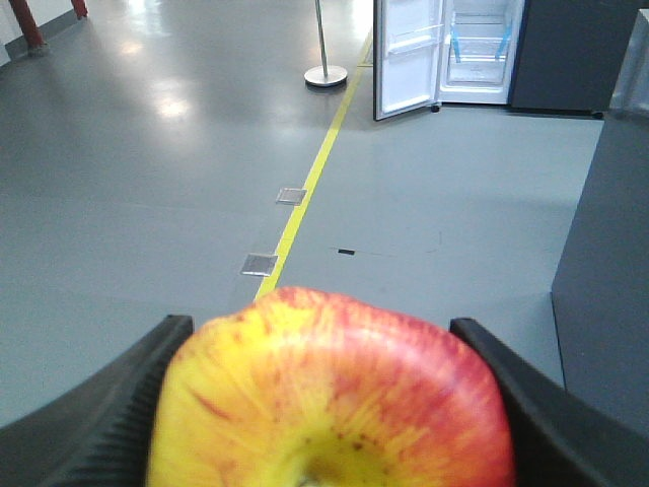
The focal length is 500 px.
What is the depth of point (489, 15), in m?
2.794
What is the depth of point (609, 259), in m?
1.138
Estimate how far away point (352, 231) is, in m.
1.973
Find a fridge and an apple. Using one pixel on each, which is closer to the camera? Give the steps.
Fridge: at (442, 51), depth ≈ 251.3 cm
Apple: at (311, 388), depth ≈ 8.3 cm
Compare the depths: 8.3 < 251.3
Closer: apple
